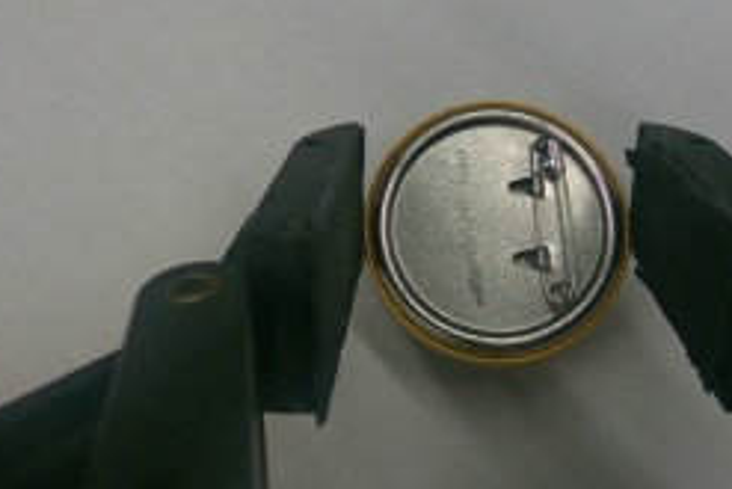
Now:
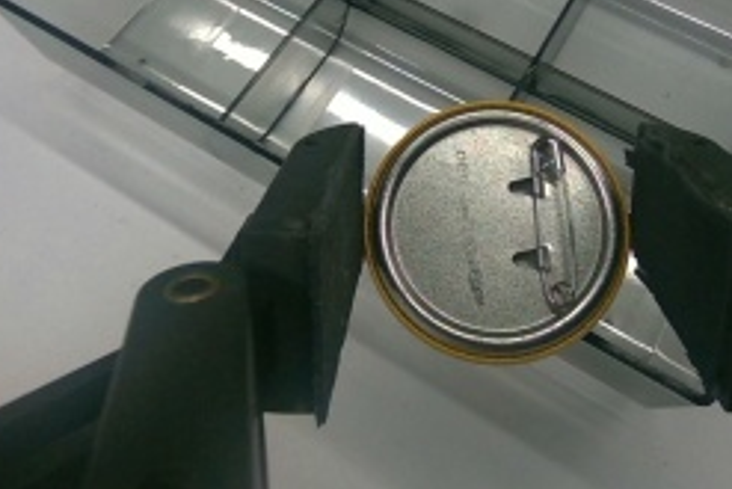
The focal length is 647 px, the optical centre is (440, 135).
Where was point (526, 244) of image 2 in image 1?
moved
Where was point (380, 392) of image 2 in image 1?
out of view
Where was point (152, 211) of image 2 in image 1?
out of view
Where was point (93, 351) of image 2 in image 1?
[696, 87]
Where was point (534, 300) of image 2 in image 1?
moved
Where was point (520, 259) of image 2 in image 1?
moved
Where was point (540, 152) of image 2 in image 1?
moved
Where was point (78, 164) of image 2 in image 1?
out of view
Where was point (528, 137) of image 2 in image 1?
moved
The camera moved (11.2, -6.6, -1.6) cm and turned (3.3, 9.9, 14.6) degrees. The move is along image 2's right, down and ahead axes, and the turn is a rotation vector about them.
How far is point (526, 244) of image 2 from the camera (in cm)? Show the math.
Match in image 1: it moved, so can't triangulate
Estimated depth ≈ 9.4 cm
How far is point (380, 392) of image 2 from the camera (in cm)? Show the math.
Match in image 1: out of view, so can't triangulate
Estimated depth ≈ 15.6 cm
